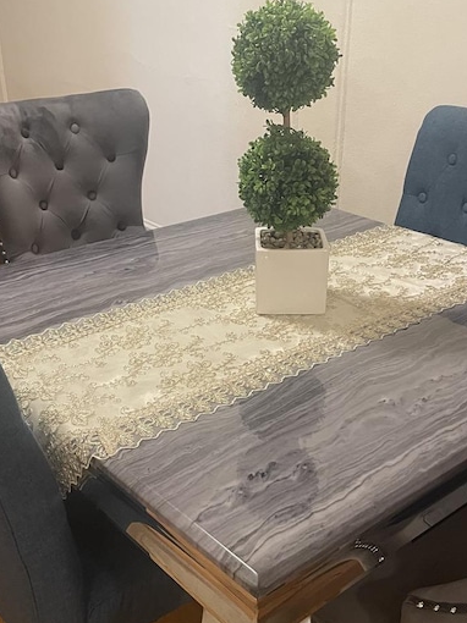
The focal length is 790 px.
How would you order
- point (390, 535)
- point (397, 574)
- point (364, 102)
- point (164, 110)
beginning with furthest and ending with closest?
point (164, 110)
point (364, 102)
point (397, 574)
point (390, 535)

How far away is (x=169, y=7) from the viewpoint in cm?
298

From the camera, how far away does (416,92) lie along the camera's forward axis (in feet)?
7.23

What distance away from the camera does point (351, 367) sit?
1214 mm

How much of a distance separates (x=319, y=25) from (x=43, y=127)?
87 centimetres

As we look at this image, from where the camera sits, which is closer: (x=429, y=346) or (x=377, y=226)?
(x=429, y=346)

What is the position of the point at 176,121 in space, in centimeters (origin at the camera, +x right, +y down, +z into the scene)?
(-22, -73, 311)

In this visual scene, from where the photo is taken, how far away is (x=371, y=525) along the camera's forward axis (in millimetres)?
901

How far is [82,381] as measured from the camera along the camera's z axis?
117cm

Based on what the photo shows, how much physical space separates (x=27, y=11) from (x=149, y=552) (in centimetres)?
331

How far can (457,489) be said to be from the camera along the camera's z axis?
1.07 meters

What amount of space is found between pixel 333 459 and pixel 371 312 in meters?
0.47

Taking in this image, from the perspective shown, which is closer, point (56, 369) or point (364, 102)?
point (56, 369)

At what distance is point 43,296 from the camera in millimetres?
1468

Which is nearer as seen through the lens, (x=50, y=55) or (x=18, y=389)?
(x=18, y=389)

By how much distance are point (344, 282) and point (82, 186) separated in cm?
79

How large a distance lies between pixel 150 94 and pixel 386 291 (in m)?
1.99

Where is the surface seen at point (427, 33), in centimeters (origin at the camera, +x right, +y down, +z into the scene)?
(52, -74, 214)

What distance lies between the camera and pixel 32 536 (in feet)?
3.42

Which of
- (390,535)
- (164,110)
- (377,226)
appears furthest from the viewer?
(164,110)

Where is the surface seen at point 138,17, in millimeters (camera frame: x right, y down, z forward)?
(-361, -1123, 3124)

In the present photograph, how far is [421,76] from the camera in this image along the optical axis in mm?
2181

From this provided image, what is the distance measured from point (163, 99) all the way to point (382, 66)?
1119 mm
